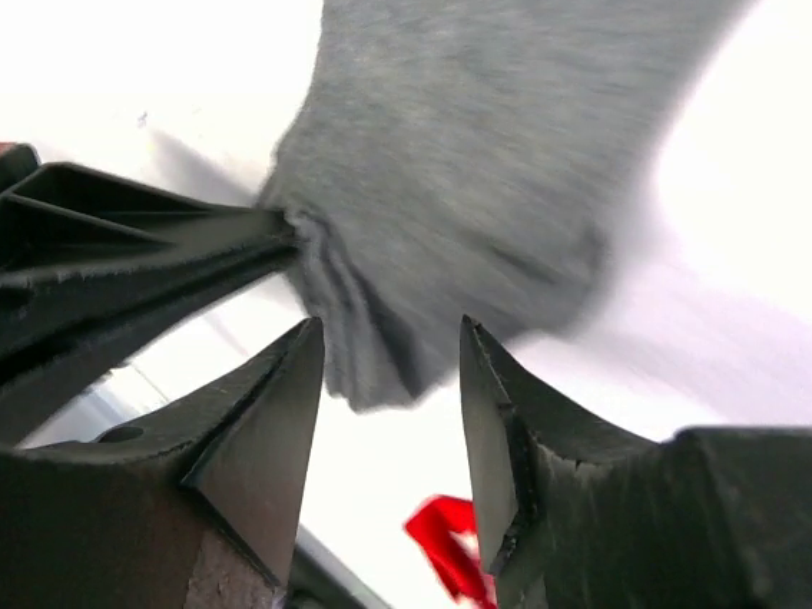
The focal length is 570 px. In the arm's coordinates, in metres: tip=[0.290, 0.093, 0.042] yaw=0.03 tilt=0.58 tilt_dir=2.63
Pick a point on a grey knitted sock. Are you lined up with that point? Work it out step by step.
Grey knitted sock: pixel (504, 68)
Spot straight below the gripper: (438, 279)
Error right in the picture ≈ 0.015 m
Error up in the picture ≈ 0.064 m
Picture right, in the arm's axes = (cos(yaw), sin(yaw)) = (cos(0.03), sin(0.03)) = (1.000, 0.030)
Picture up, in the arm's axes = (-sin(yaw), cos(yaw)) = (-0.030, 1.000)
Move = error right * picture right + error up * picture up = 0.015 * (1.000, 0.030) + 0.064 * (-0.030, 1.000) = (0.013, 0.064) m
New position = tip + move = (0.290, 0.093) + (0.013, 0.064) = (0.303, 0.157) m
Length of the move = sqrt(0.013^2 + 0.064^2) = 0.065 m
Lined up (within 0.02 m)? 0.065 >= 0.02, so no
